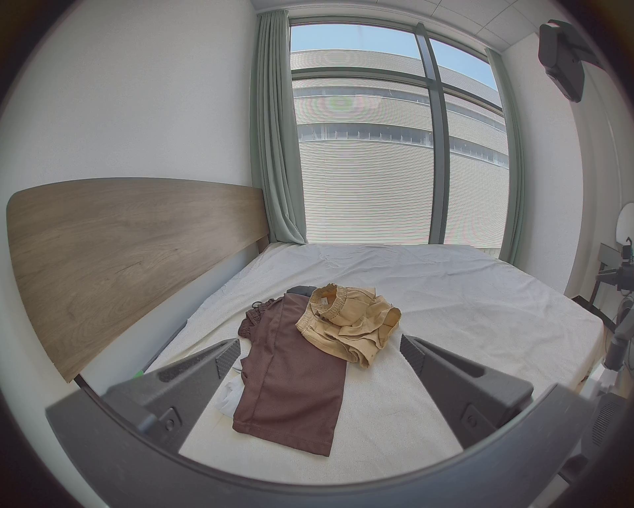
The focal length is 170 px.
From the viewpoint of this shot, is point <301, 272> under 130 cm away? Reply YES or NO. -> YES.
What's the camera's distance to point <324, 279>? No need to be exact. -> From the viewpoint of this photo, point <324, 279> is 80 cm away.
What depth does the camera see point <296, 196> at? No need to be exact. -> Along the camera's viewing axis, point <296, 196> is 134 cm out.
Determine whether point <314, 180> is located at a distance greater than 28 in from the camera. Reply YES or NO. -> YES.
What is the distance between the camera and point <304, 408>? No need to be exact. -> Point <304, 408> has a depth from the camera of 25 cm.
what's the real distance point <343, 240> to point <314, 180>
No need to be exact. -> Point <314, 180> lies at a distance from point <343, 240> of about 60 cm.
